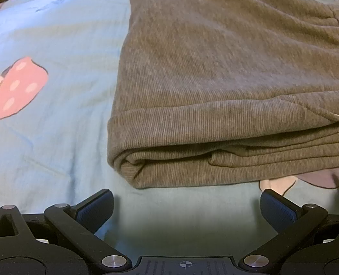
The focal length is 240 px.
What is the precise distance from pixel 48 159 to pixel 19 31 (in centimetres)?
26.8

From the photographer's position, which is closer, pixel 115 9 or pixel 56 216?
pixel 56 216

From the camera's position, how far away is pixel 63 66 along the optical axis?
0.245m

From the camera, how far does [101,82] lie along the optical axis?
0.229 metres

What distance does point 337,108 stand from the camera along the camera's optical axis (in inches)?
5.58

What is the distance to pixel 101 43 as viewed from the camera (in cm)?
26.8

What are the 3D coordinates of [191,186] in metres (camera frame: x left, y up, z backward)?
(-0.015, -0.035, -0.166)

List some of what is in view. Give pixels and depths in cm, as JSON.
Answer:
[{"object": "pale blue sheet", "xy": [32, 140], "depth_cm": 18.9}]

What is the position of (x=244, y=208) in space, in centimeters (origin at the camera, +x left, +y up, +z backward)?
(-5.2, -5.1, -15.8)

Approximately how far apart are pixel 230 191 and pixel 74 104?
0.514 ft

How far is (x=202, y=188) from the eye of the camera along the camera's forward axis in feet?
0.549

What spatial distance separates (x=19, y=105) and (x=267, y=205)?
240mm

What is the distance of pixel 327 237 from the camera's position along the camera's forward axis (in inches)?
2.82

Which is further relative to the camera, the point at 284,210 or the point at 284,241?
the point at 284,210

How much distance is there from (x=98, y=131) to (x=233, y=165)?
112 mm

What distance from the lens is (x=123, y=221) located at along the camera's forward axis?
0.154 meters

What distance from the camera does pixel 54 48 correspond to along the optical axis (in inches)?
10.57

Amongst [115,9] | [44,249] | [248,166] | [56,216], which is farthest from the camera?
[115,9]
